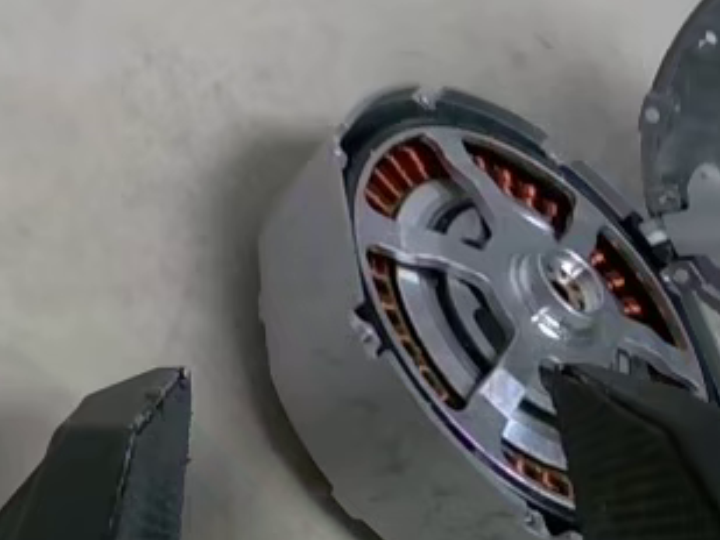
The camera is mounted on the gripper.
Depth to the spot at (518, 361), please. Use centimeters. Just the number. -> 15.6
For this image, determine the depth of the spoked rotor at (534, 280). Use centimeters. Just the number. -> 17.4
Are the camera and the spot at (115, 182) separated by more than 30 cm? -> no
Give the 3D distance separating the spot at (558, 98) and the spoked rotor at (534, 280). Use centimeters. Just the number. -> 11.3
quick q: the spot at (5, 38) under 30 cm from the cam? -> yes
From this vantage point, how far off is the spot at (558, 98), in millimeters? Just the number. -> 272
